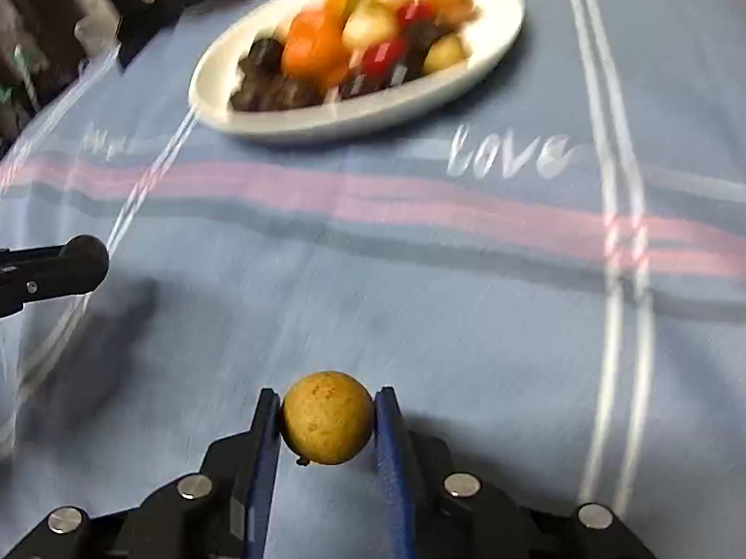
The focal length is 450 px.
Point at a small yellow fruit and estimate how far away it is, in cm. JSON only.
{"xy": [327, 418], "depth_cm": 11.0}
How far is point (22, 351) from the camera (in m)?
0.26
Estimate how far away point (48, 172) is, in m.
0.40
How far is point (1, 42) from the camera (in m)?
1.24
